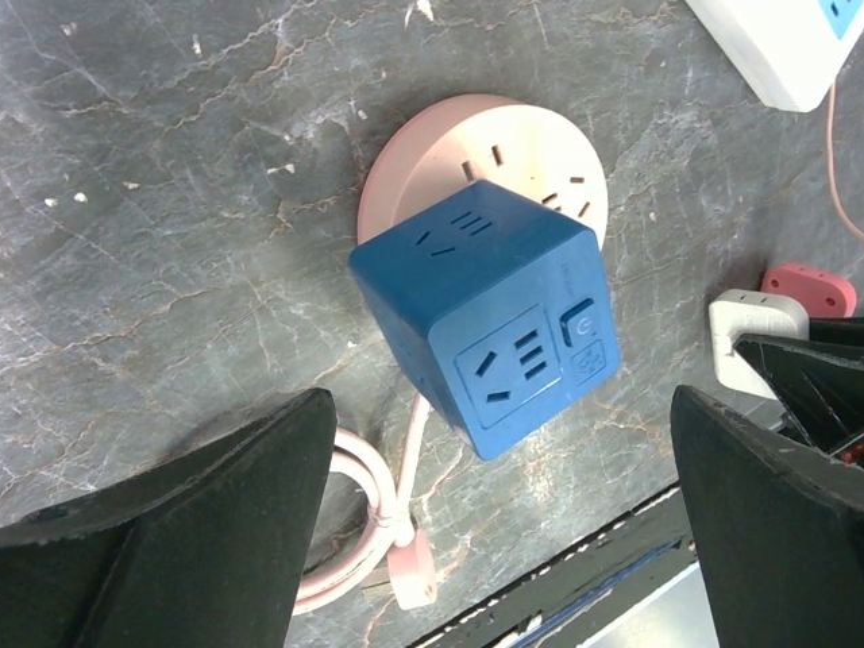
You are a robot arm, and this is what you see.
Operator: If the round socket should be pushed away from the white adapter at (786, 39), do the fingers go on its right or left side in the camera image?
A. right
B. left
Robot: A.
Operator: If crop_x is updated from the blue cube plug's center x to the white adapter's center x, does the crop move toward the left or right?
A. left
B. right
Robot: B.
Operator: If you cropped rows off the bottom of the photo one at a time, which of the blue cube plug or the white adapter would disappear first?
A. the blue cube plug
B. the white adapter
Robot: A.
Operator: Does the blue cube plug fail to be farther from the lens than the white adapter?
A. yes
B. no
Robot: A.
